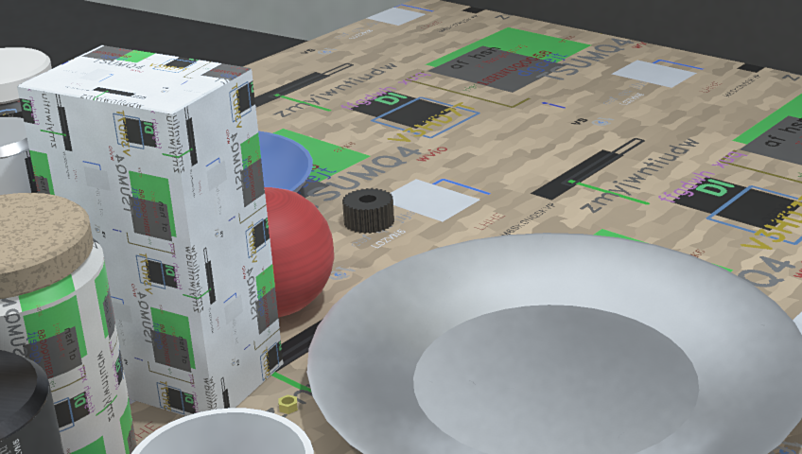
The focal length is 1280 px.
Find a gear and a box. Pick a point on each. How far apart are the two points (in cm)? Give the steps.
Gear: at (368, 210), depth ≈ 84.6 cm
Box: at (167, 215), depth ≈ 61.7 cm
Gap in the image plane ≈ 9.1 cm
Depth gap = 84.6 - 61.7 = 22.9 cm
Distance = √(gap in the image plane² + depth gap²) = √(9.1² + 22.9²) = 24.6 cm
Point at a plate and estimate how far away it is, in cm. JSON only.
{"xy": [557, 353], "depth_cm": 70.6}
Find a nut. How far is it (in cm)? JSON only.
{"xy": [287, 404], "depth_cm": 67.3}
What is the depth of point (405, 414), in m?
0.66
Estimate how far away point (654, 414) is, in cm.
65.1
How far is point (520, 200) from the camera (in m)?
0.89
